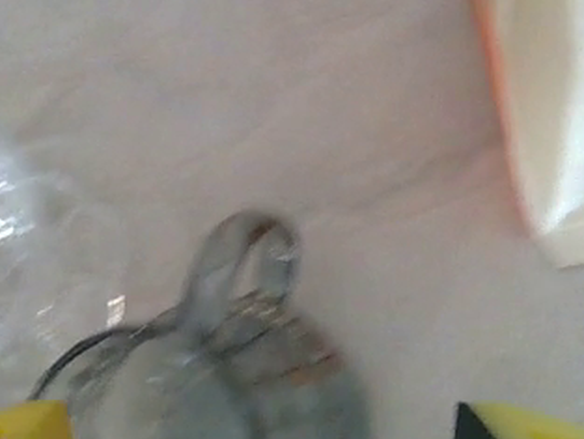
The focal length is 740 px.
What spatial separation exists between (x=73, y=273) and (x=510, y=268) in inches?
7.35

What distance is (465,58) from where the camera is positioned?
30.4 cm

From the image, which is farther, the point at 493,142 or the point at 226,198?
the point at 226,198

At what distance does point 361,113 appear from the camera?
31.1 cm

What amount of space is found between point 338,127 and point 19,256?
0.524 ft

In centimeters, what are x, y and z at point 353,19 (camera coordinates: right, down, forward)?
(2.7, -8.8, 32.0)

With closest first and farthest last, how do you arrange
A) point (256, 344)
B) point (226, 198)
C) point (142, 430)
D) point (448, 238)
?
point (142, 430)
point (256, 344)
point (448, 238)
point (226, 198)

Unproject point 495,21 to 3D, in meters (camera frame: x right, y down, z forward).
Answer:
(0.060, -0.059, 0.216)

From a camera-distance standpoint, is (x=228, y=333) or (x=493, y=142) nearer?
(x=228, y=333)

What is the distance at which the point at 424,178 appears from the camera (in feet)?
0.98

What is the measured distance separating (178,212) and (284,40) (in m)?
0.09

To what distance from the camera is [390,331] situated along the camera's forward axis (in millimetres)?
289

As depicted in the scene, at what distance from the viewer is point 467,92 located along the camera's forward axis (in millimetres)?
301

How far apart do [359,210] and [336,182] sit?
1.5 centimetres

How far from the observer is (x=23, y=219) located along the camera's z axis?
342 mm

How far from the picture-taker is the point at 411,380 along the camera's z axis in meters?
0.28

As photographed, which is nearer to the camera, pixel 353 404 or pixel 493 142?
pixel 353 404

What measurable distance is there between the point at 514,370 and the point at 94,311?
0.574 feet

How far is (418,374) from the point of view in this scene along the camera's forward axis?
0.28 metres

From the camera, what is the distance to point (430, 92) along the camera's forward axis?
1.000 feet

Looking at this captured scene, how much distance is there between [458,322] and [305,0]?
15.5 cm

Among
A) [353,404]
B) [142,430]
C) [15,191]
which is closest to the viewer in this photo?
[142,430]

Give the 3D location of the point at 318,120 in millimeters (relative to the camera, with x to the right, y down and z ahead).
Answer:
(11, -43, 315)
